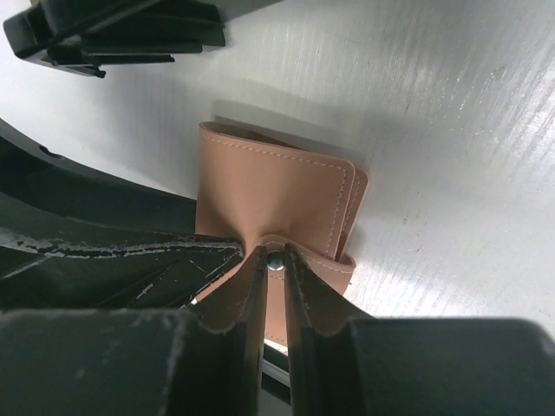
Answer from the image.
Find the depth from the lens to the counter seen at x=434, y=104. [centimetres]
11.8 cm
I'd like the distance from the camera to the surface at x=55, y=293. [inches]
4.2 in
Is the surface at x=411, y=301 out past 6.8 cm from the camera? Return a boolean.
true
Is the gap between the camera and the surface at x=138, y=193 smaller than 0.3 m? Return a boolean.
true
